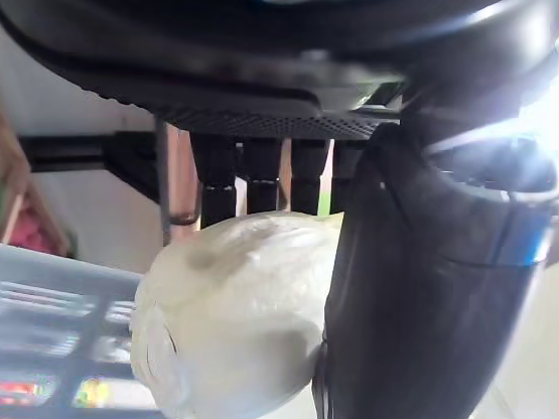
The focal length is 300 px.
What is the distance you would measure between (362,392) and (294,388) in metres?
0.02

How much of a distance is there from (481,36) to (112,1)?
0.05m

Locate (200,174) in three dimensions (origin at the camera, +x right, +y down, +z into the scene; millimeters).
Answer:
(-38, -17, 147)

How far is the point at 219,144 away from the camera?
0.438 feet

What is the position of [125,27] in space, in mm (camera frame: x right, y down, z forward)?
(-23, -27, 46)

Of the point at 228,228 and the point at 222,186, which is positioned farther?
the point at 222,186

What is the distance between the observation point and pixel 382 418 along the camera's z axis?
59 millimetres

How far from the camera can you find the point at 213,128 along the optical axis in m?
0.08

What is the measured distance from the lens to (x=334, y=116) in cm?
7.2

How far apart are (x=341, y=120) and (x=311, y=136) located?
0.038 feet

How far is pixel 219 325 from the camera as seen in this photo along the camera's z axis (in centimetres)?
7.8

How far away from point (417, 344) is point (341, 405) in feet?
0.09

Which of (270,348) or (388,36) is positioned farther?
(270,348)

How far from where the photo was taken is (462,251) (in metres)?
0.04

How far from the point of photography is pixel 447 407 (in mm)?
52

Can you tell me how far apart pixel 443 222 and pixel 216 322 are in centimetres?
6.0

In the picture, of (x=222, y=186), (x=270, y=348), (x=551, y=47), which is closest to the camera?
(x=551, y=47)

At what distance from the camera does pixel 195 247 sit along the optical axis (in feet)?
0.30

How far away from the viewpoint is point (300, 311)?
0.08 meters

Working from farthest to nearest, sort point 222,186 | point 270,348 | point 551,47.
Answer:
point 222,186 → point 270,348 → point 551,47

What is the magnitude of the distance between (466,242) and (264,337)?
0.06 metres

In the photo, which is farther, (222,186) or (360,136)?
(222,186)

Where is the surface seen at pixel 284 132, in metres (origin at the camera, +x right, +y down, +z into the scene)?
(0.001, -0.022, 0.086)
